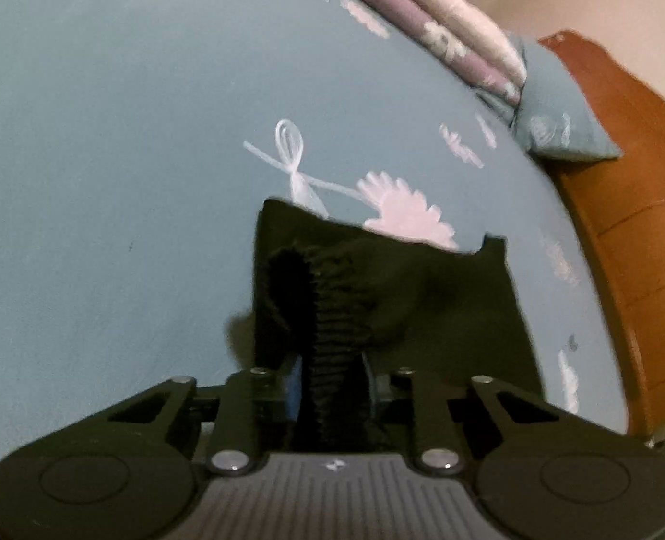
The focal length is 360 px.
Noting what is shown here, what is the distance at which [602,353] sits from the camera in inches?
27.08

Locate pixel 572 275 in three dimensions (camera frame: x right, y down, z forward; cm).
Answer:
(59.3, 1.2, 73.9)

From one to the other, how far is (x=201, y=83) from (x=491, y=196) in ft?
1.616

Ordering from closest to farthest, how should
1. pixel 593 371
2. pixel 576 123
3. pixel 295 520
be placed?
pixel 295 520 < pixel 593 371 < pixel 576 123

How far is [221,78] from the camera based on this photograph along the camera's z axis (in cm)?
27.9

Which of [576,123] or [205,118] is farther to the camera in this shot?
[576,123]

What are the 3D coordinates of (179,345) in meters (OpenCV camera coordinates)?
(-0.079, 0.039, 0.170)

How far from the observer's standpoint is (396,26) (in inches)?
32.40

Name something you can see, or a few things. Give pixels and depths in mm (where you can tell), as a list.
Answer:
- blue floral bedsheet (99, 139): 183 mm
- pillow (564, 115): 937 mm
- black garment (435, 292)
- wooden headboard (651, 235)

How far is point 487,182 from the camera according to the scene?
0.588 metres

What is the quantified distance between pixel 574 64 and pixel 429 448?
185.0cm

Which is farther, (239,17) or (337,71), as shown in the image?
(337,71)

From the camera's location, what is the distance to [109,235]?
0.167 meters

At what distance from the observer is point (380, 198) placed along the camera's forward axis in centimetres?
34.1

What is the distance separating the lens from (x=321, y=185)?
0.962 feet

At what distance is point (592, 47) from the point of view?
3.670ft

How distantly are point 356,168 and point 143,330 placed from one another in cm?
25.2

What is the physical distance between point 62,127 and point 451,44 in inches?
41.53
